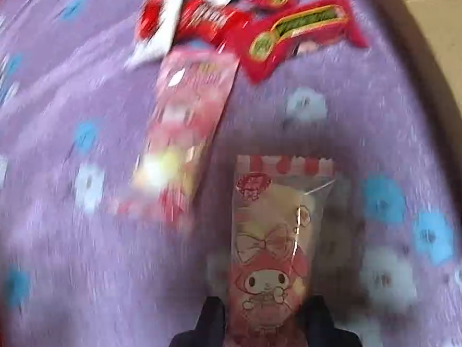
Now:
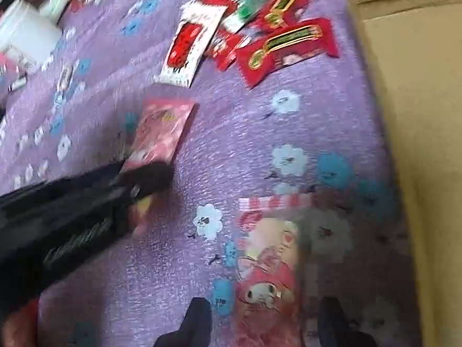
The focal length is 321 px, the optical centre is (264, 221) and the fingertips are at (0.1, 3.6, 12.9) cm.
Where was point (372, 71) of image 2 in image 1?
[424, 66]
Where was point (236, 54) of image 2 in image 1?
[233, 37]
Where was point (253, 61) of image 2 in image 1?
[256, 48]
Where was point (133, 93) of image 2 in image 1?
[84, 92]
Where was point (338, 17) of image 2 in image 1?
out of view
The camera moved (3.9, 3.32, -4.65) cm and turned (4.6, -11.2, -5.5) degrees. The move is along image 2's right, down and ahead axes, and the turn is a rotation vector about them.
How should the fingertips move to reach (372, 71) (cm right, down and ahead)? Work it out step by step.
Same point in image 1: (424, 66)
Lens distortion: too large to triangulate
Depth ≈ 16.1 cm
Right of the camera ≈ 6.1 cm
Down from the camera ≈ -8.6 cm
From the fingertips = (right, down, depth) - fingertips = (6.1, -8.6, 16.1) - (0.1, 3.6, 12.9) = (6.0, -12.2, 3.2) cm
Is that point where the fingertips would close? no
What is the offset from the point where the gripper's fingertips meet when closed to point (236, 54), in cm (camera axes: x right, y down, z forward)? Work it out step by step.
Same point in image 1: (233, 37)
Lens distortion: large, but it mostly cancels out here
Corrected for the turn = (233, 37) rotated by (-4.6, 11.2, 5.5) degrees = (312, 70)
Shift in x = 312 - 236 = 76 px
Pixels from centre = 312 - 264 = 48 px
Depth = (focal length × move right - pixels from centre × move ahead) / shift = (321 × 3.9 - 48 × (-4.65)) / 76 = (1251.9 - (-223.2)) / 76 = 1475.1 / 76 = 19.4 cm
Right of the camera ≈ -1.9 cm
Down from the camera ≈ -11.2 cm
From the fingertips = (right, down, depth) - fingertips = (-1.9, -11.2, 19.4) - (0.1, 3.6, 12.9) = (-2.0, -14.8, 6.5) cm
Is that point where the fingertips would close? no
